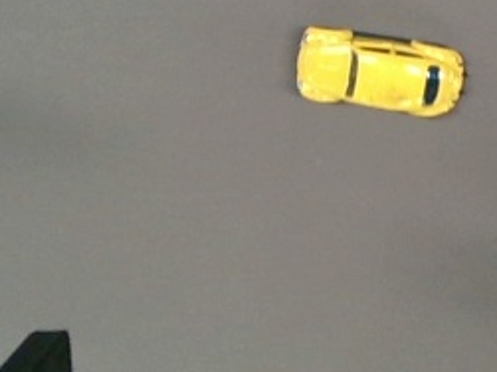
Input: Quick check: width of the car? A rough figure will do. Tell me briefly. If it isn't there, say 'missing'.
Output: About 4 cm across.
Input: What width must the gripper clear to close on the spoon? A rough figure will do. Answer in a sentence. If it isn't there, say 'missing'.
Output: missing
